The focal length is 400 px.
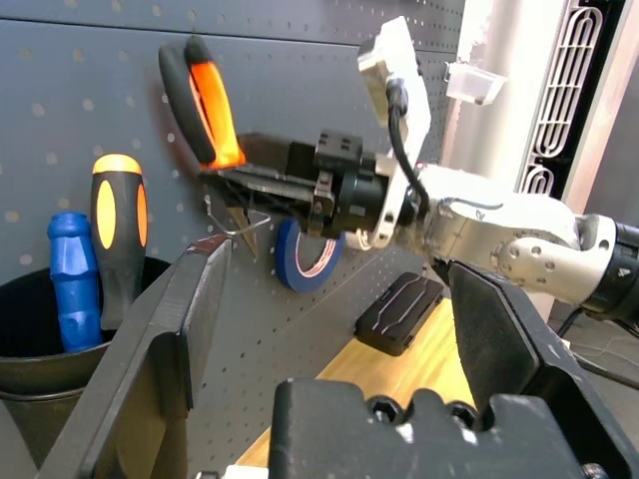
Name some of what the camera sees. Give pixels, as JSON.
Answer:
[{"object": "metal hook", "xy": [232, 233]}]

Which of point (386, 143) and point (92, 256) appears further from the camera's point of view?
point (386, 143)

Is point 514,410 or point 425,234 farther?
point 425,234

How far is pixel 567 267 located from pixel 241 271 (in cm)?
24.6

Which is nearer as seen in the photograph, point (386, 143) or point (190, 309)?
point (190, 309)

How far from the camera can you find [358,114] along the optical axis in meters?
0.45

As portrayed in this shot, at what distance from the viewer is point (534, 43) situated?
0.79 meters

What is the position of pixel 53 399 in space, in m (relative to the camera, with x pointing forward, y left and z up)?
(0.152, 0.102, -0.061)

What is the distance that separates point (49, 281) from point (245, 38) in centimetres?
21.4

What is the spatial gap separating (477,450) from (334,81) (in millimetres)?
392

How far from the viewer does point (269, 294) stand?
0.38 meters

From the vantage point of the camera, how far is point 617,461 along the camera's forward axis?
63 mm

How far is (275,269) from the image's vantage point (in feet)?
1.24

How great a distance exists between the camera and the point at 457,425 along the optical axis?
0.06 meters

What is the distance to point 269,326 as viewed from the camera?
38.4 centimetres

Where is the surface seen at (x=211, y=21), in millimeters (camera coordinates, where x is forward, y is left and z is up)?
(267, 72, 152)

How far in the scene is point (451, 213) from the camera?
0.27 meters

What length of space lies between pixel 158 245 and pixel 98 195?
82 mm
